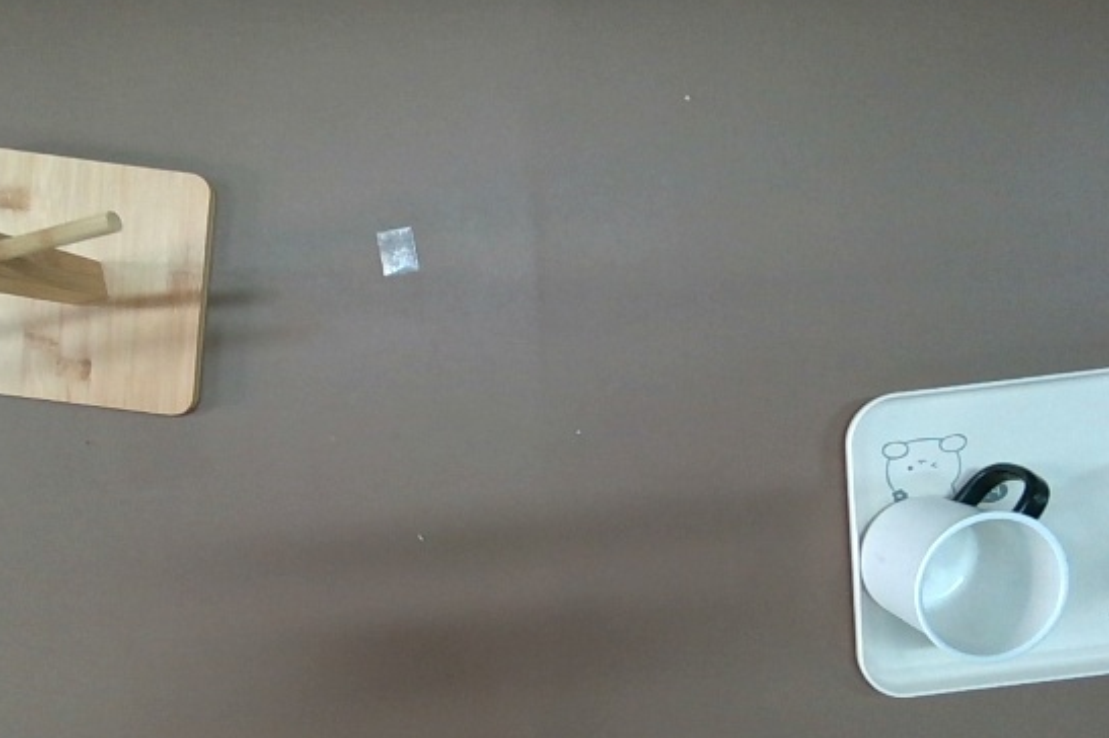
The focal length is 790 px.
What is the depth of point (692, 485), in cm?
54.9
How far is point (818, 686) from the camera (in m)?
0.568
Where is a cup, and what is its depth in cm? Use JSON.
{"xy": [976, 578], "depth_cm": 53.9}
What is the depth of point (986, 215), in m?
0.527
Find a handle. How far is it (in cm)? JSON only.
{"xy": [984, 481], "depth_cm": 53.0}
